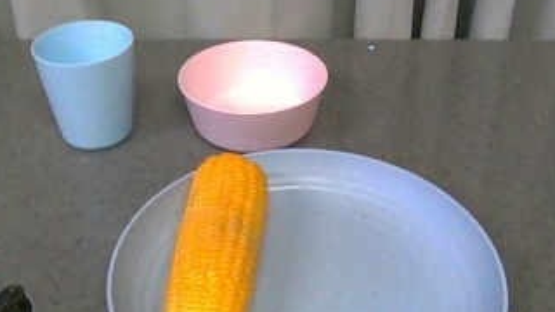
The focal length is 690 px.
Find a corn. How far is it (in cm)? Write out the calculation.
Location: (215, 255)
Edge pixels: (174, 259), (256, 274)
Apparent size = sqrt((256 - 174)^2 + (274 - 259)^2) = 83 px
Real size: about 4.6 cm
Depth = focal length * real size / apparent size = 690 * 4.6 / 83 = 38.2 cm
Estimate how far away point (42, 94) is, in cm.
63.0
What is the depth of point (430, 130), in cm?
57.0
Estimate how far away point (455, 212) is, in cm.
42.9
